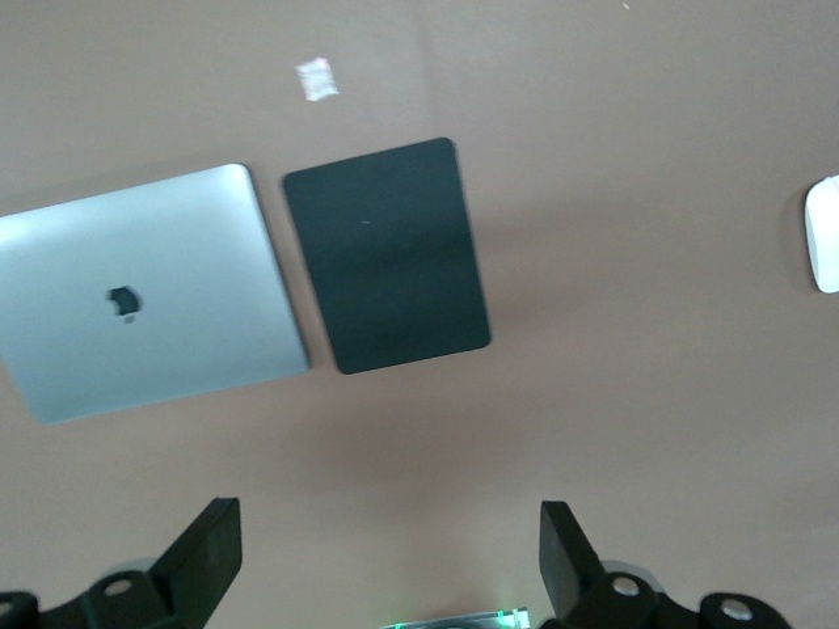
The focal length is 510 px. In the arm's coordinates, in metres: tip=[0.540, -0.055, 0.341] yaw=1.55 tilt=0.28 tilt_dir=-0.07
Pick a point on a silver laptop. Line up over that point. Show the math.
Silver laptop: pixel (144, 295)
Where the gripper would land: (417, 254)
Error right in the picture ≈ -0.266 m
Error up in the picture ≈ -0.034 m
Picture right, in the arm's axes = (cos(yaw), sin(yaw)) = (cos(1.55), sin(1.55)) = (0.021, 1.000)
Picture up, in the arm's axes = (-sin(yaw), cos(yaw)) = (-1.000, 0.021)
Move = error right × picture right + error up × picture up = -0.266 × (0.021, 1.000) + (-0.034) × (-1.000, 0.021) = (0.028, -0.267) m
New position = tip + move = (0.540, -0.055) + (0.028, -0.267) = (0.568, -0.322) m
Distance to move = √(0.028² + (-0.267)²) = 0.268 m
Already lined up (within 0.02 m)? 0.268 ≥ 0.02, so no
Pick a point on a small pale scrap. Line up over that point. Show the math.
Small pale scrap: pixel (316, 72)
Where the gripper would land: (417, 254)
Error right in the picture ≈ -0.084 m
Error up in the picture ≈ 0.161 m
Picture right, in the arm's axes = (cos(yaw), sin(yaw)) = (cos(1.55), sin(1.55)) = (0.021, 1.000)
Picture up, in the arm's axes = (-sin(yaw), cos(yaw)) = (-1.000, 0.021)
Move = error right × picture right + error up × picture up = -0.084 × (0.021, 1.000) + 0.161 × (-1.000, 0.021) = (-0.163, -0.081) m
New position = tip + move = (0.540, -0.055) + (-0.163, -0.081) = (0.377, -0.136) m
Distance to move = √((-0.163)² + (-0.081)²) = 0.182 m
Already lined up (within 0.02 m)? 0.182 ≥ 0.02, so no
